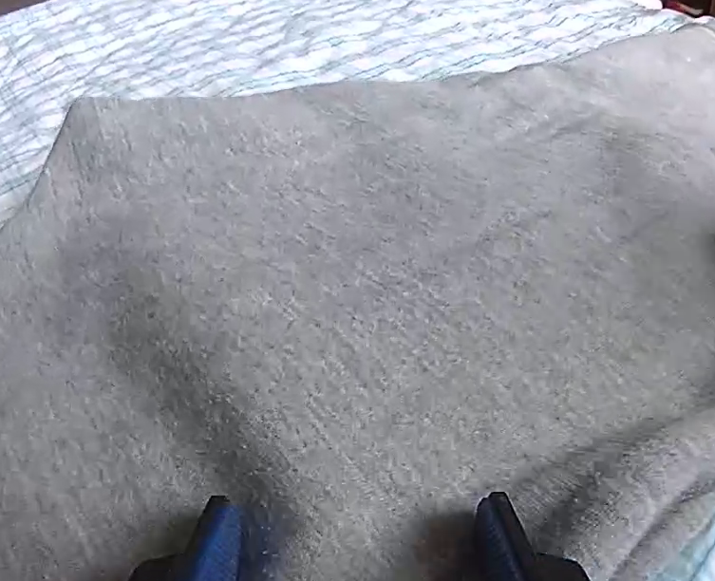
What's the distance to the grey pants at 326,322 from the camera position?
Around 16.2cm
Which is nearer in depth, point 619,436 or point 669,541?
Point 669,541
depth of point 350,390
Around 14.3cm
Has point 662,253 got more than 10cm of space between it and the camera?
Yes
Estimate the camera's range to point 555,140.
Around 24.2cm
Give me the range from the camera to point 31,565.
Around 10.5cm
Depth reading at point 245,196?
Around 21.7cm
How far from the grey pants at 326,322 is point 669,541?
Around 10.7cm
